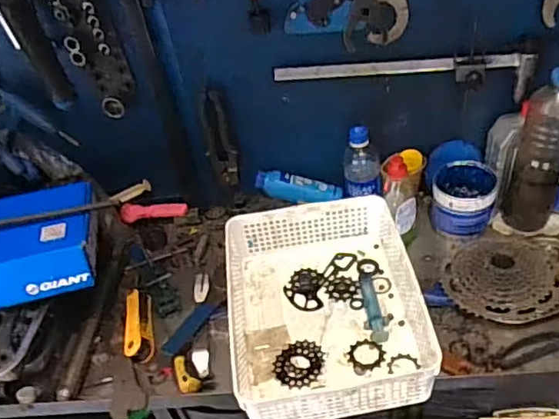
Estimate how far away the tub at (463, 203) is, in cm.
94.3
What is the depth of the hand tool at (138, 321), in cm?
84.5
